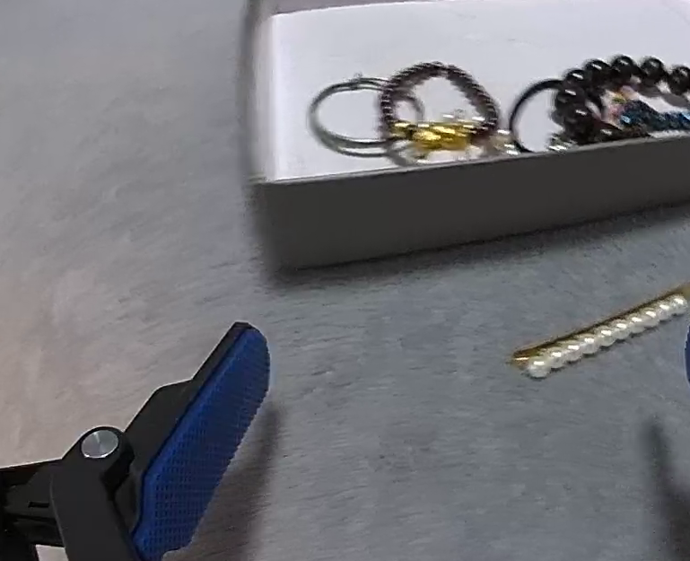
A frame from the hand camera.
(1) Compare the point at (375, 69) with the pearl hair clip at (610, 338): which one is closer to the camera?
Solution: The pearl hair clip at (610, 338) is closer to the camera.
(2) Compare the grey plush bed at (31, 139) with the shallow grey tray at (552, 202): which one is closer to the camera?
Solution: The shallow grey tray is closer to the camera.
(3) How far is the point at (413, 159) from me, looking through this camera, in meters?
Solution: Close to 0.197 m.
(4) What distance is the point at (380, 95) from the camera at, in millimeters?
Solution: Maybe 210 mm.
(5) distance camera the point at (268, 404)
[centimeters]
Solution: Estimated at 14.3 cm.
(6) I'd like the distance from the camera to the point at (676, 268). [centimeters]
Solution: That's 15.7 cm.
